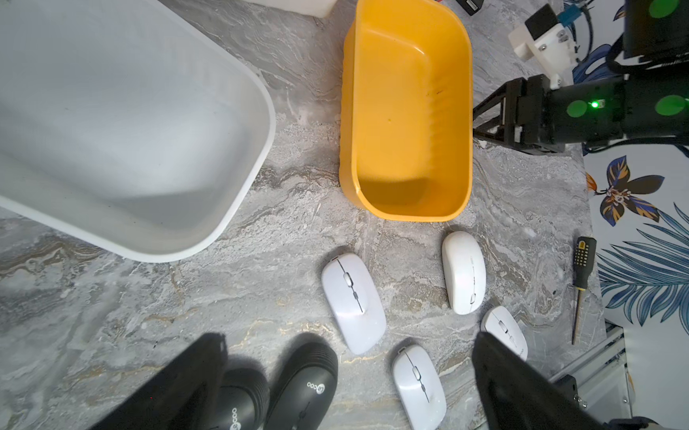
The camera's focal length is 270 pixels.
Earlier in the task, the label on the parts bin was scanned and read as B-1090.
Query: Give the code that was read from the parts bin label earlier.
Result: B-1090
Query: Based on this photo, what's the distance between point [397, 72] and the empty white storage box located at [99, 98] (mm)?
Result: 325 mm
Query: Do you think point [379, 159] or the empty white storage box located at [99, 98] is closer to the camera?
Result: the empty white storage box located at [99, 98]
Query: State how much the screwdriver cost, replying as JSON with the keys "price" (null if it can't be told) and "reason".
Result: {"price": null, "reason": "A photo can't show what the screwdriver cost."}
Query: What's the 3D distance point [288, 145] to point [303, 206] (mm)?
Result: 66 mm
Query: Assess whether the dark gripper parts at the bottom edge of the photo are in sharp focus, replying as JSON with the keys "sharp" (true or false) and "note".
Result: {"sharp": false, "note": "The dark gripper parts at the bottom edge look blurry."}
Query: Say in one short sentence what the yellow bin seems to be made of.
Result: The yellow bin seems to be made of plastic.
